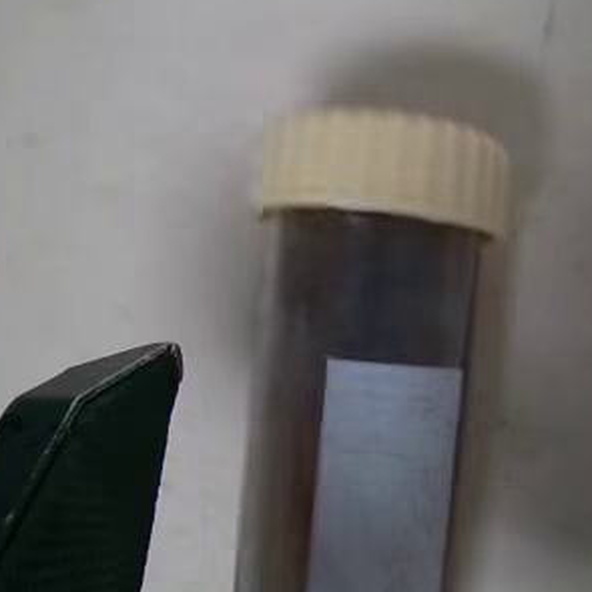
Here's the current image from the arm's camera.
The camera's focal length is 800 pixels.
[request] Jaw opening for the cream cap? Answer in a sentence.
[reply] That'd be about 0.013 meters.
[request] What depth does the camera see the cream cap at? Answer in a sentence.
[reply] I'd say 0.101 meters.
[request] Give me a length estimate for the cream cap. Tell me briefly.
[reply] Looks like 0.034 meters.
